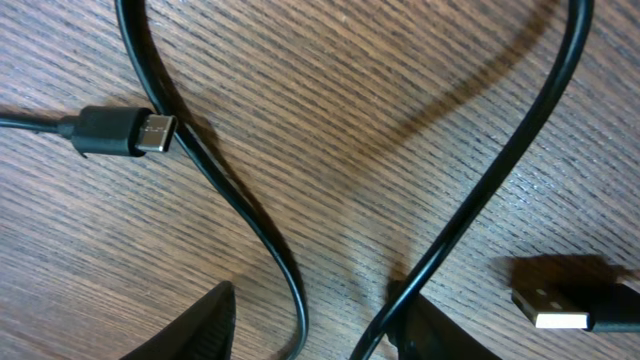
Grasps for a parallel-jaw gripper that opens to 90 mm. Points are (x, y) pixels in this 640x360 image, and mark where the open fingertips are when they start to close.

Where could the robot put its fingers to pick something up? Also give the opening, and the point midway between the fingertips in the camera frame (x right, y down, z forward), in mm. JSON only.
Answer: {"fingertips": [[98, 45], [135, 189]], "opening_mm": 34, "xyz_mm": [-45, -12, 73]}

